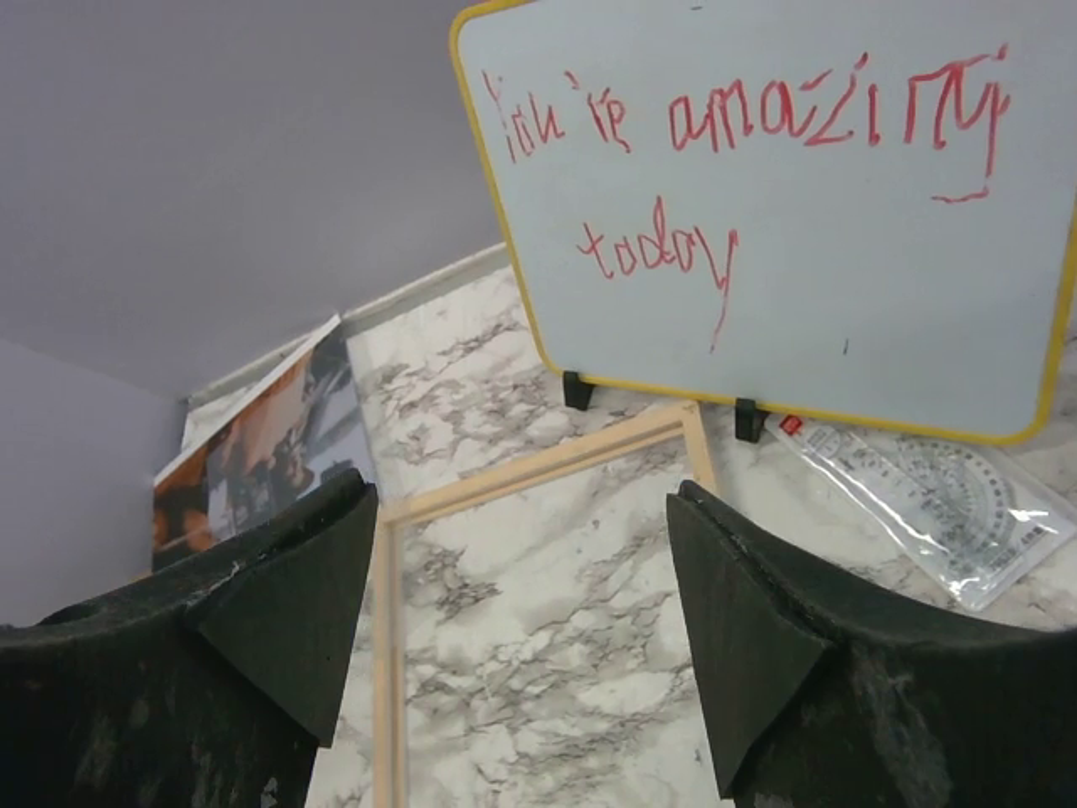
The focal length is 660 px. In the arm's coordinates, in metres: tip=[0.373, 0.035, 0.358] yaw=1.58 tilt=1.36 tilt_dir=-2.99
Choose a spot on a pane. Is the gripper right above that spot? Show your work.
Pane: at (551, 685)
Where the gripper would land: (834, 639)
Error right in the picture: about -0.210 m
Error up in the picture: about -0.019 m
Picture right, in the arm's axes = (cos(yaw), sin(yaw)) = (cos(1.58), sin(1.58)) = (-0.009, 1.000)
Picture up, in the arm's axes = (-sin(yaw), cos(yaw)) = (-1.000, -0.009)
Move = error right * picture right + error up * picture up = -0.210 * (-0.009, 1.000) + (-0.019) * (-1.000, -0.009) = (0.021, -0.210) m
Goal = tip + move = (0.373, 0.035) + (0.021, -0.210) = (0.394, -0.175) m
Distance to move = sqrt(0.021^2 + (-0.210)^2) = 0.211 m
Lined up (within 0.02 m)? 0.211 >= 0.02, so no
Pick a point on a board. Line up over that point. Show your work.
Board: at (798, 206)
Where the gripper would land: (834, 639)
Error right in the picture: about 0.050 m, after correcting for the viewing angle (in raw pixels, the point is left of the landing spot)
Error up in the picture: about 0.211 m
Picture right, in the arm's axes = (cos(yaw), sin(yaw)) = (cos(1.58), sin(1.58)) = (-0.009, 1.000)
Picture up, in the arm's axes = (-sin(yaw), cos(yaw)) = (-1.000, -0.009)
Move = error right * picture right + error up * picture up = 0.050 * (-0.009, 1.000) + 0.211 * (-1.000, -0.009) = (-0.211, 0.048) m
Goal = tip + move = (0.373, 0.035) + (-0.211, 0.048) = (0.162, 0.083) m
Distance to move = sqrt((-0.211)^2 + 0.048^2) = 0.216 m
Lined up already (within 0.02 m)? 0.216 >= 0.02, so no
